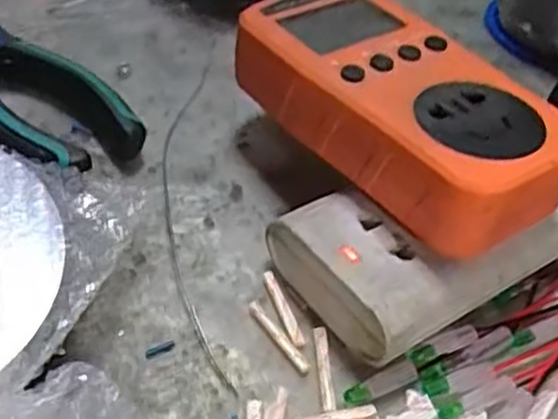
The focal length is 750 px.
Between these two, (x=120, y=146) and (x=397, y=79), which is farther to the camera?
(x=120, y=146)

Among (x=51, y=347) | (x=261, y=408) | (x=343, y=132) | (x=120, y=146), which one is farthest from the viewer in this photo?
(x=120, y=146)

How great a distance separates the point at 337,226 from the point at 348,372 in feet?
0.16

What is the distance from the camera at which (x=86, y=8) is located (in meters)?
0.36

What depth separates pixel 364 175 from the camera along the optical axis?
26.2 centimetres

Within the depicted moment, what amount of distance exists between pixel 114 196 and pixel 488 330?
138 mm

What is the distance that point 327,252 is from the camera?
9.91 inches

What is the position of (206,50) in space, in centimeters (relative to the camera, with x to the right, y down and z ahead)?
(-3.5, -7.6, 35.7)

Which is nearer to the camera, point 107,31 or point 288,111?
point 288,111

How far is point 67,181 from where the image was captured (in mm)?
255

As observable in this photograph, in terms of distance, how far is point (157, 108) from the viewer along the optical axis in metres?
0.33

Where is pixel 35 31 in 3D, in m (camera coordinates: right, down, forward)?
(-0.116, -0.085, 0.348)

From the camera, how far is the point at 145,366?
243mm

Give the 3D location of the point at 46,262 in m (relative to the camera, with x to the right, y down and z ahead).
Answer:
(-0.071, 0.016, 0.225)

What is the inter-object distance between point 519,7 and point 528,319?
19.9 centimetres

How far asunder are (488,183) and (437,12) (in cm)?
21.0

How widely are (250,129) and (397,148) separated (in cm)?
9.7

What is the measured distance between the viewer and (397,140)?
24.3 centimetres

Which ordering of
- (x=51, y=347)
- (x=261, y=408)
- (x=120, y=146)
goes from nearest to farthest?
(x=51, y=347) → (x=261, y=408) → (x=120, y=146)

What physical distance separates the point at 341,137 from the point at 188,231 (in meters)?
0.07

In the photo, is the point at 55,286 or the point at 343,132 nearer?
the point at 55,286

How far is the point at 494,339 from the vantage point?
26.9 cm

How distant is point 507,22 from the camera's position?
16.24 inches
